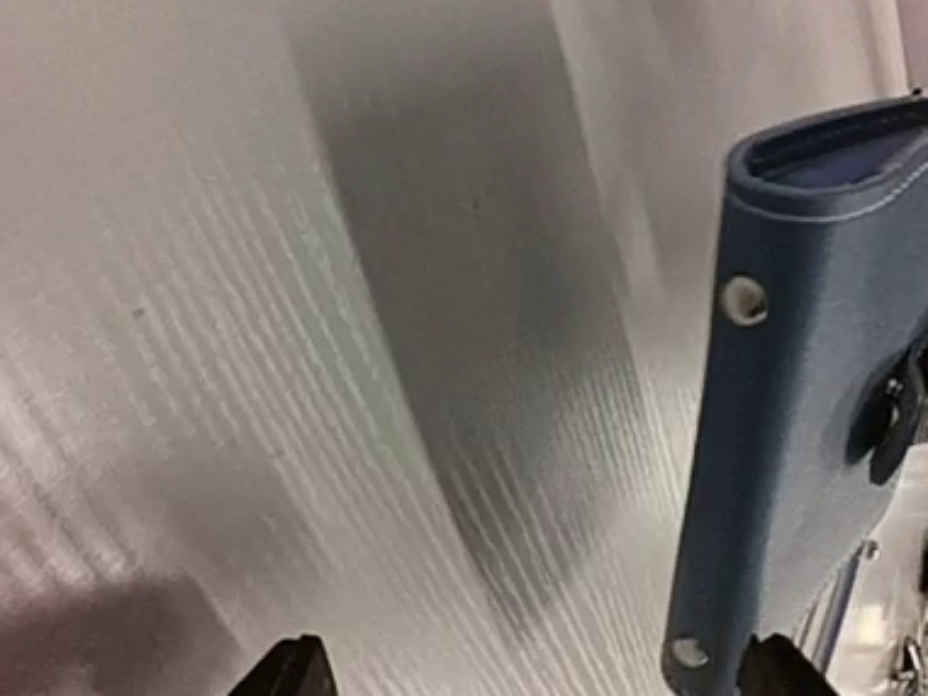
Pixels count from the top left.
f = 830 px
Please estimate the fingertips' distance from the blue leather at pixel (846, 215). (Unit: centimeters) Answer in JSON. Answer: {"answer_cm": 7.0}
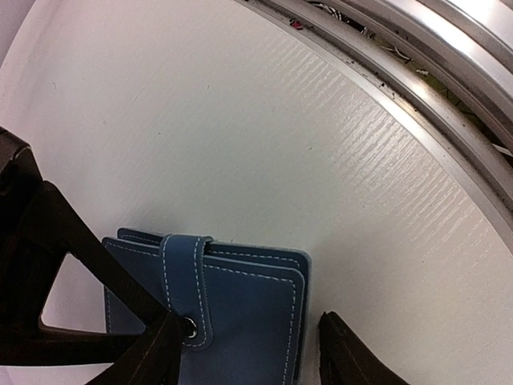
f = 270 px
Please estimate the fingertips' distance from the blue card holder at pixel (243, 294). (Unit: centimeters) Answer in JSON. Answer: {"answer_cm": 1.4}
